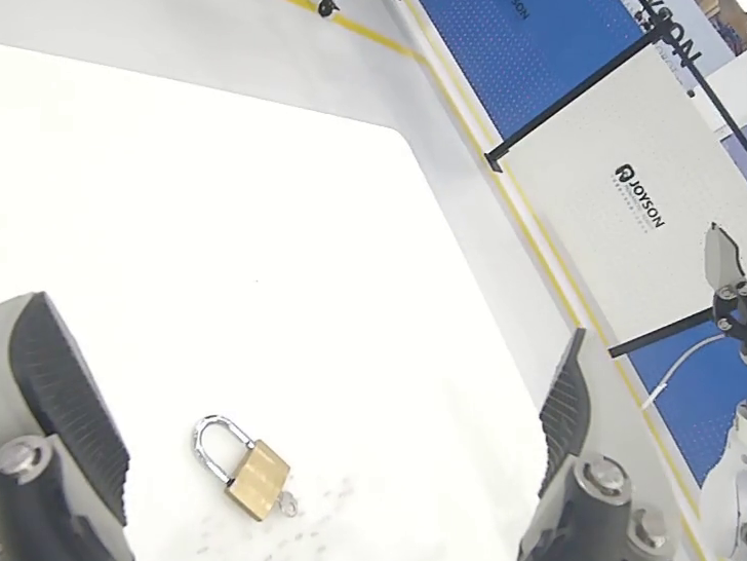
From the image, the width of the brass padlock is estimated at 4.1cm.
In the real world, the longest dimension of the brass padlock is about 9.8cm.
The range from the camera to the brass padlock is 34.2cm.
